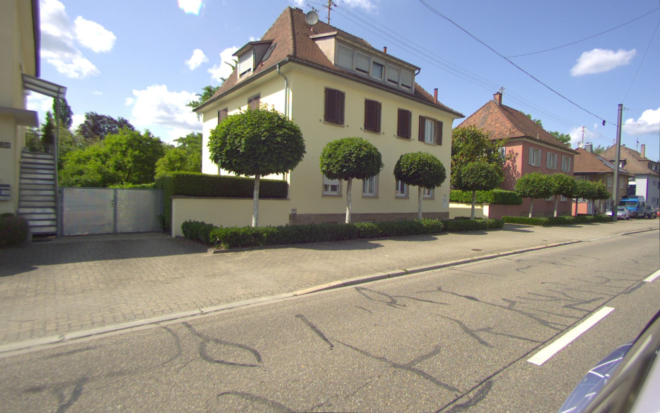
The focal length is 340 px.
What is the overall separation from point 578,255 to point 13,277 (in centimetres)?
1378

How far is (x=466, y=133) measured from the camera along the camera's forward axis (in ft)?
93.0

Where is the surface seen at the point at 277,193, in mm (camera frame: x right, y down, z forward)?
(-1936, -348, 13843)

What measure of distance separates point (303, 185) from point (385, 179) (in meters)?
5.18

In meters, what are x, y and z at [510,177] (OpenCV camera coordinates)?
(15.61, -2.03, 28.79)

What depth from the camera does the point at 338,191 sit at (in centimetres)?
1590

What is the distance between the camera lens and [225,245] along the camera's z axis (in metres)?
8.97

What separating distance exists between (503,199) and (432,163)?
44.6 ft

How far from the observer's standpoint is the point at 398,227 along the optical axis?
13113 mm

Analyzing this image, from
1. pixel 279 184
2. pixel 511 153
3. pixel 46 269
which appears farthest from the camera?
pixel 511 153

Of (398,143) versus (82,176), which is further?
(82,176)

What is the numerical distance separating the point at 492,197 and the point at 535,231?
279 inches

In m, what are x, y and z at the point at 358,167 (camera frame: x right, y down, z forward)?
(1.15, -1.18, 12.03)

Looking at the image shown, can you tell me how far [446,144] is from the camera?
21.0 meters

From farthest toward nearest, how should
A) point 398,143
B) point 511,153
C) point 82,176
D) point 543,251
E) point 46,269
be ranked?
1. point 511,153
2. point 82,176
3. point 398,143
4. point 543,251
5. point 46,269

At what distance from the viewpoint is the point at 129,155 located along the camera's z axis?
87.6 feet

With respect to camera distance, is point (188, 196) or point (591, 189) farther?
point (591, 189)

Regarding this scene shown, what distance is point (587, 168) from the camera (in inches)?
1733

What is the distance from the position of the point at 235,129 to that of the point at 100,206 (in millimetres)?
5598

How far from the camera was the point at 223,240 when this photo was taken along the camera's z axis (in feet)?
29.4

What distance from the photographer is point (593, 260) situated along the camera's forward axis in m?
9.58

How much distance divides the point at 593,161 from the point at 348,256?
49593 millimetres

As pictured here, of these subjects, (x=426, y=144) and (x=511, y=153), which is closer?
(x=426, y=144)
